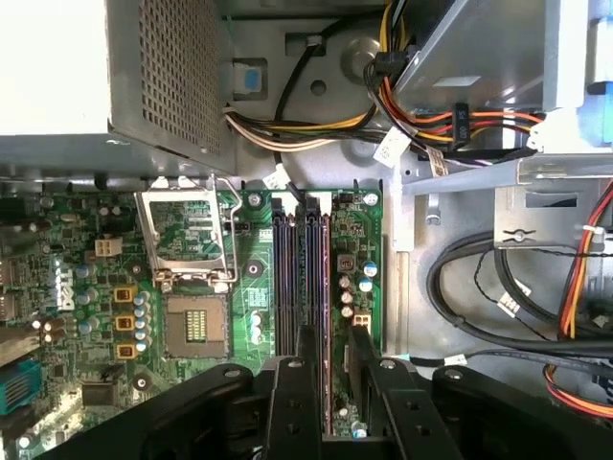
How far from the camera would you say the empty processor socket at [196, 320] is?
24.1 centimeters
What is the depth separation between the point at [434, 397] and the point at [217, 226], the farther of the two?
11.3 centimeters
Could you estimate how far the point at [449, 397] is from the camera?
9.9 centimeters
